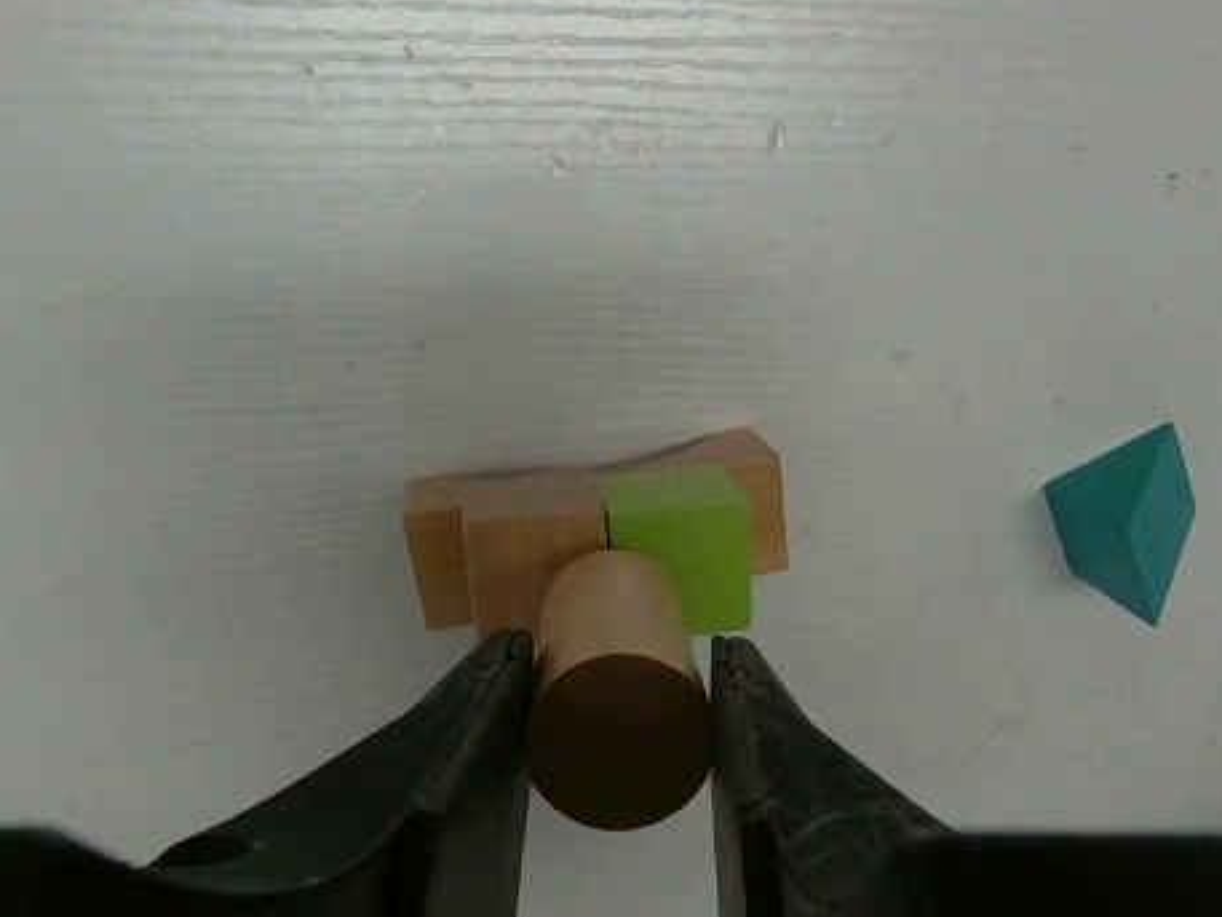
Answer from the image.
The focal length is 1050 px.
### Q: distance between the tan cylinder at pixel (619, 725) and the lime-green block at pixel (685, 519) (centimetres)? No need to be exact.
about 6 cm

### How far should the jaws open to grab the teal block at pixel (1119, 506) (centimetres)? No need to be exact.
about 3 cm

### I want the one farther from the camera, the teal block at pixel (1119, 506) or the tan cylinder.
the teal block

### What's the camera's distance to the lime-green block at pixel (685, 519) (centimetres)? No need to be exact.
about 18 cm

